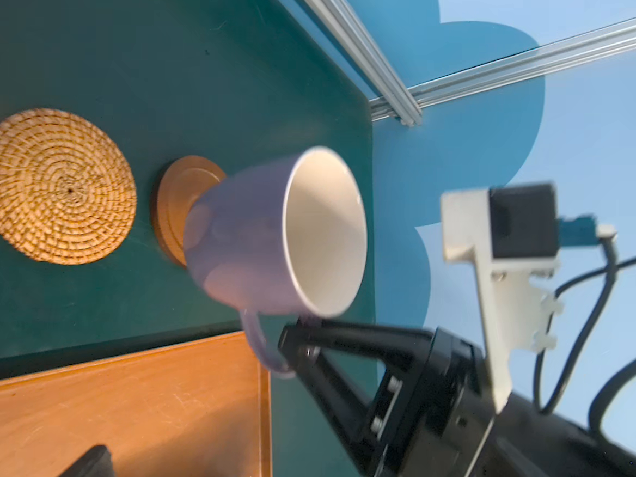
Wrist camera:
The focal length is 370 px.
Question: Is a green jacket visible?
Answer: no

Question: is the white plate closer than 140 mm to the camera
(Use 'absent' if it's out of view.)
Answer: absent

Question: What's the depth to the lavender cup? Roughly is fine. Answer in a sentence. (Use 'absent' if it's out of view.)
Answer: The camera is 183 mm from the lavender cup.

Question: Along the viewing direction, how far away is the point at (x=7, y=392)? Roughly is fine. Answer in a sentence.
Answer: The camera is 220 mm from the point at (x=7, y=392).

